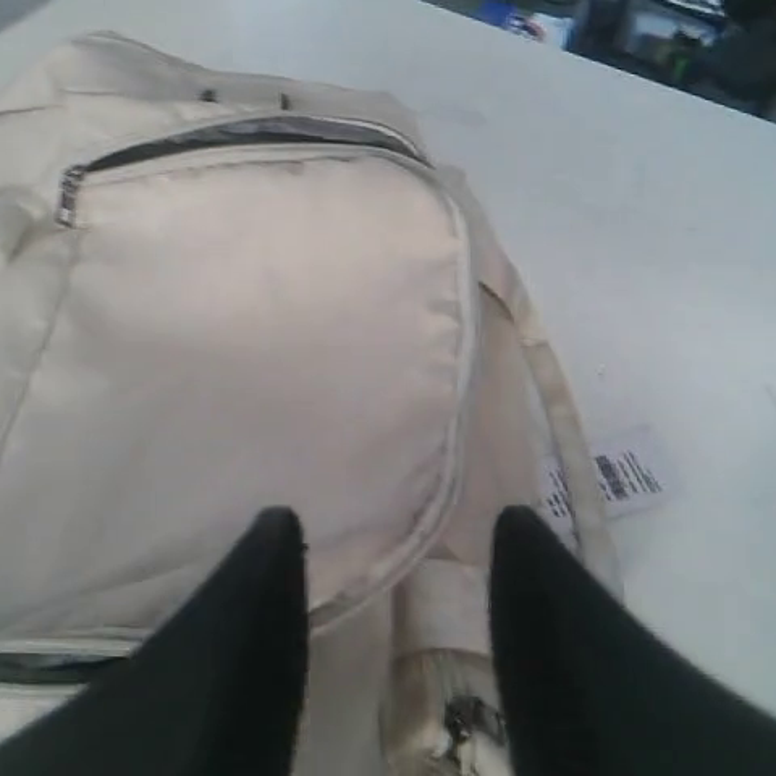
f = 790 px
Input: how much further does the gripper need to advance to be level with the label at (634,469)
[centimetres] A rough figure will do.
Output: 34 cm
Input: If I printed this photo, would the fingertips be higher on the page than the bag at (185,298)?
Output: no
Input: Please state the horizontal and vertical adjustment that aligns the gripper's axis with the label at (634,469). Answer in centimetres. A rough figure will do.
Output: right by 15 cm, then down by 17 cm
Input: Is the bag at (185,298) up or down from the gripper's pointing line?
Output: down
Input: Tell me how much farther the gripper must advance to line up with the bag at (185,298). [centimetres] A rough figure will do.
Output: 29 cm
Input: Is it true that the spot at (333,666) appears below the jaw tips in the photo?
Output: yes
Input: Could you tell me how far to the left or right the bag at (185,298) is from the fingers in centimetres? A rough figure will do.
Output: left by 10 cm
